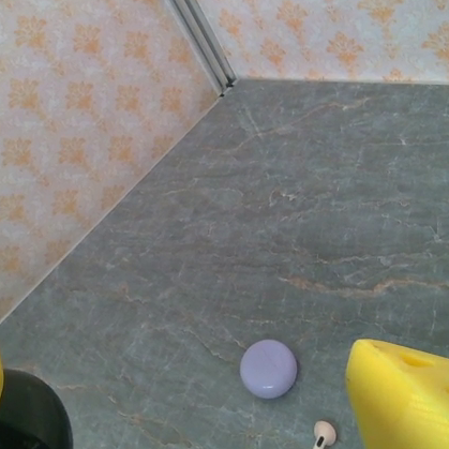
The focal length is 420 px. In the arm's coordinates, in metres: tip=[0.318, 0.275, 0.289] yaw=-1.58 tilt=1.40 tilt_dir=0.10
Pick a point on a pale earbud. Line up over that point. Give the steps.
Pale earbud: at (322, 438)
Where the gripper would land: below the picture
Offset right in the picture ≈ -0.028 m
Offset up in the picture ≈ 0.083 m
Picture right, in the arm's axes = (cos(yaw), sin(yaw)) = (cos(-1.58), sin(-1.58)) = (-0.009, -1.000)
Picture up, in the arm's axes = (-sin(yaw), cos(yaw)) = (1.000, -0.009)
Move = offset right × picture right + offset up × picture up = -0.028 × (-0.009, -1.000) + 0.083 × (1.000, -0.009) = (0.083, 0.027) m
New position = tip + move = (0.318, 0.275) + (0.083, 0.027) = (0.401, 0.302) m
Distance to move = √(0.083² + 0.027²) = 0.087 m
Lined up before moving (within 0.02 m)? 0.087 ≥ 0.02, so no
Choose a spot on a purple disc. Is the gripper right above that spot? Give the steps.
Purple disc: at (269, 368)
Where the gripper would land: below the picture
Offset right in the picture ≈ -0.052 m
Offset up in the picture ≈ 0.141 m
Picture right, in the arm's axes = (cos(yaw), sin(yaw)) = (cos(-1.58), sin(-1.58)) = (-0.009, -1.000)
Picture up, in the arm's axes = (-sin(yaw), cos(yaw)) = (1.000, -0.009)
Move = offset right × picture right + offset up × picture up = -0.052 × (-0.009, -1.000) + 0.141 × (1.000, -0.009) = (0.141, 0.051) m
New position = tip + move = (0.318, 0.275) + (0.141, 0.051) = (0.459, 0.326) m
Distance to move = √(0.141² + 0.051²) = 0.150 m
Lined up (within 0.02 m)? 0.150 ≥ 0.02, so no
